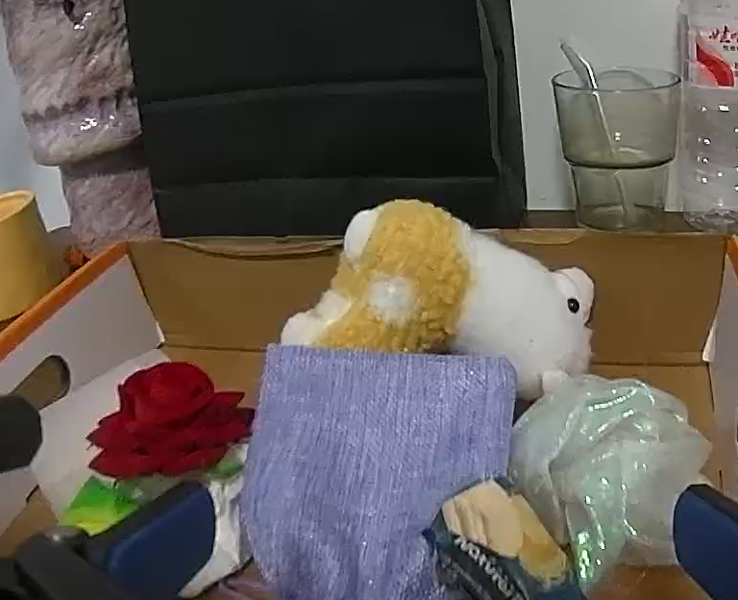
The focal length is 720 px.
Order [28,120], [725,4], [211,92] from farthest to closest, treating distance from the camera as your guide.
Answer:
[28,120] > [211,92] > [725,4]

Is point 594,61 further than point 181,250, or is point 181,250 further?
point 594,61

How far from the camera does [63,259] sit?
58.9cm

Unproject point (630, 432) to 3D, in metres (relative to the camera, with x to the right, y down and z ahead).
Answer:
(0.084, 0.043, 0.217)

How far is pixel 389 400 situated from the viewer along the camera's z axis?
10.61 inches

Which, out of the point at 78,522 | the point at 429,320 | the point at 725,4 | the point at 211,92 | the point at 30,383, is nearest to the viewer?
the point at 78,522

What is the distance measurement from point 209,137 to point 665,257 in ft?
1.04

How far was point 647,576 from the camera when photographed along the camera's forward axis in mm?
225

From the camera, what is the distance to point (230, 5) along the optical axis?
0.43 meters

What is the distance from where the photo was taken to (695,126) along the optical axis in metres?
0.43

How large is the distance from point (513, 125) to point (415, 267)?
227 millimetres

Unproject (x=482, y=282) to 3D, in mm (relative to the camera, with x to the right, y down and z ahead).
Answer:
(47, -7, 292)

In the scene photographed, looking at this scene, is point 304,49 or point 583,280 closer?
point 583,280

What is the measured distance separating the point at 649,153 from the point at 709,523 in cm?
37.0

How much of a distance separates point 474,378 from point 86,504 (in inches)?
6.25

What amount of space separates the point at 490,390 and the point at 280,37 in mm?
281

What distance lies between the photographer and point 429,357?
27.9 centimetres

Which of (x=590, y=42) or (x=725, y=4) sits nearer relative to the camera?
(x=725, y=4)

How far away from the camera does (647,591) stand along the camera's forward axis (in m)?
0.22

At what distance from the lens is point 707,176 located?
0.44m

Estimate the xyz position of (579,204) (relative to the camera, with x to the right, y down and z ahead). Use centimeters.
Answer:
(14.5, -6.7, 47.8)

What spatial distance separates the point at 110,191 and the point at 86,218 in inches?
1.35

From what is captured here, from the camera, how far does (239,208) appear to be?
49.8cm
